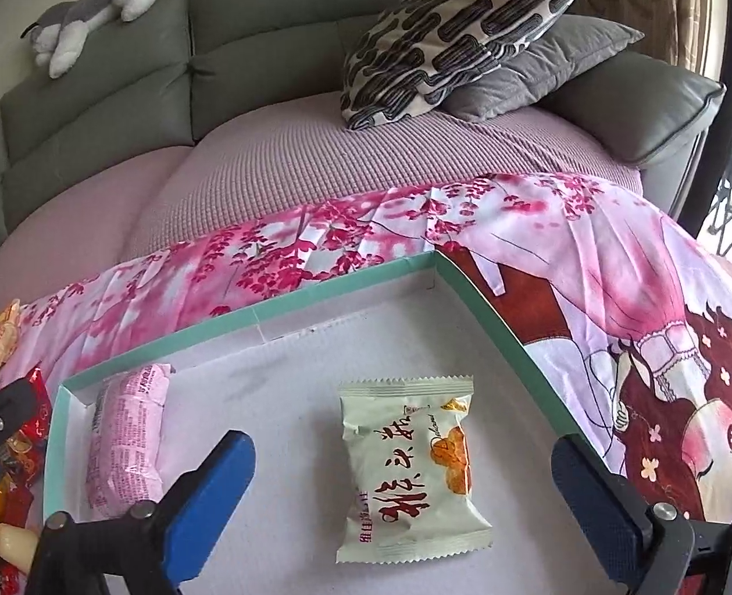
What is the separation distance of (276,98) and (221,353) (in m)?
0.75

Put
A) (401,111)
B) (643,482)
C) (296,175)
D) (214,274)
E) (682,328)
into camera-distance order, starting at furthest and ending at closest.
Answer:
1. (401,111)
2. (296,175)
3. (214,274)
4. (682,328)
5. (643,482)

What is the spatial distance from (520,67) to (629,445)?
0.52 m

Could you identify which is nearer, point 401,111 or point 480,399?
point 480,399

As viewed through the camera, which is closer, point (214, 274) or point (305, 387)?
point (305, 387)

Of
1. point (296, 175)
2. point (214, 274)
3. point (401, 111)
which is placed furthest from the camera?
point (401, 111)

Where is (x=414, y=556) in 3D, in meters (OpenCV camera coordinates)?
(0.017, 0.103, 0.115)

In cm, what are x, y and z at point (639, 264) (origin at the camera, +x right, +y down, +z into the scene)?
(22.4, -3.3, 23.3)

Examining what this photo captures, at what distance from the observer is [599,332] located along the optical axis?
19.5 centimetres

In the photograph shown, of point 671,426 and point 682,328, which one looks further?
point 682,328

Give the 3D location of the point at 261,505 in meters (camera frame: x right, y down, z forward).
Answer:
(-0.053, 0.099, 0.147)

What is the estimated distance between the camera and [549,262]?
249mm

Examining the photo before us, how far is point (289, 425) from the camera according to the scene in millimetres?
179

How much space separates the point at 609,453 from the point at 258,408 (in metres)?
0.19

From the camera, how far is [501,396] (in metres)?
0.17

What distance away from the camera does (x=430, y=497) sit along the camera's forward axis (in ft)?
0.41

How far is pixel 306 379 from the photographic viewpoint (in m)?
0.20

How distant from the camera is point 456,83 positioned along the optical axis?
0.42 m

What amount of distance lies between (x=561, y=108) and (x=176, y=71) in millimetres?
908

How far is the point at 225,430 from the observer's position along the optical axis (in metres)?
0.18

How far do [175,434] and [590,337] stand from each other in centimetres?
26.3

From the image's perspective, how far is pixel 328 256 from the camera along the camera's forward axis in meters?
0.28

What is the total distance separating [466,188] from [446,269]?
15.4cm
